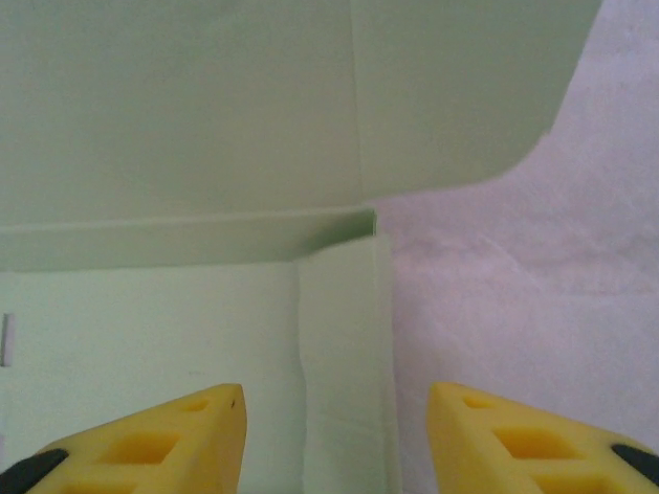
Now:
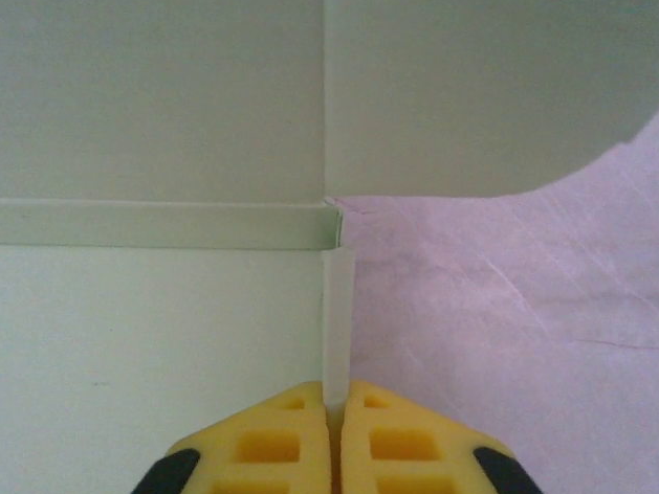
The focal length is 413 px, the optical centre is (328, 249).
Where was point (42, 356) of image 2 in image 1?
[130, 355]
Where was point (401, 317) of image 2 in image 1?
[423, 290]
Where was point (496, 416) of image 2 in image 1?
[511, 362]
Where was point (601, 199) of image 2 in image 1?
[566, 180]
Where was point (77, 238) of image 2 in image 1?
[155, 254]
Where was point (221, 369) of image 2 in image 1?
[280, 349]
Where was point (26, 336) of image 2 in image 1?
[116, 340]
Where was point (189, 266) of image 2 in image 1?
[247, 268]
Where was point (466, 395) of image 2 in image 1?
[484, 347]
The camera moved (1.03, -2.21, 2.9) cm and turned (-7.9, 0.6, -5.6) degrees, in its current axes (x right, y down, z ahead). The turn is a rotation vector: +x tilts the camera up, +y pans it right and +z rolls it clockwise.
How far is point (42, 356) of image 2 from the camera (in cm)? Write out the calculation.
Match in image 1: (130, 355)
Lens distortion: small
Corrected for the turn = (130, 355) rotated by (7.9, -0.6, 5.6) degrees = (123, 277)
Parallax in x = 123 - 42 = 81 px
Pixels from centre = 123 - 328 = -205 px
Depth = (focal length · move right - pixels from centre · move ahead) / parallax = (413 · 1.03 - (-205) · 2.9) / 81 = (425.39 - (-594.5)) / 81 = 1019.89 / 81 = 12.6 cm
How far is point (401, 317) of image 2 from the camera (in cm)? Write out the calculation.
Match in image 1: (423, 290)
Lens distortion: small
Corrected for the turn = (423, 290) rotated by (7.9, -0.6, 5.6) degrees = (416, 242)
Parallax in y = 242 - 317 = -75 px
Pixels from centre = 242 - 249 = -7 px
Depth = (focal length · move down - pixels from centre · move ahead) / parallax = (413 · (-2.21) - (-7) · 2.9) / (-75) = (-912.73 - (-20.3)) / (-75) = -892.43 / (-75) = 11.9 cm
